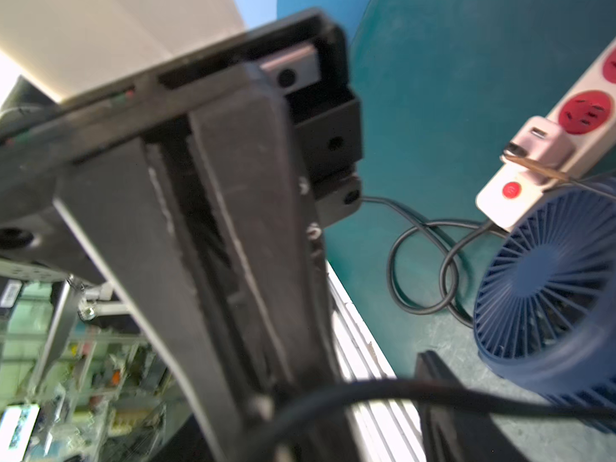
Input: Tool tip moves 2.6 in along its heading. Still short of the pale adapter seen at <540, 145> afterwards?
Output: yes
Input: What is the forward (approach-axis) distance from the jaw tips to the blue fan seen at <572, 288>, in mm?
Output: approx. 66 mm
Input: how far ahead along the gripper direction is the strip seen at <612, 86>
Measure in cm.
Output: approx. 19.0 cm
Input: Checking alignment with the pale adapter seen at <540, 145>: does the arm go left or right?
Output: right
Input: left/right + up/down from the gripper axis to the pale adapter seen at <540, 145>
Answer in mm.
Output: right 162 mm / up 37 mm
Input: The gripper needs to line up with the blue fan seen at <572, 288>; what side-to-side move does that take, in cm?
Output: right 13.3 cm
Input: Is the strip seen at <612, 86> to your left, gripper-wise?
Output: no
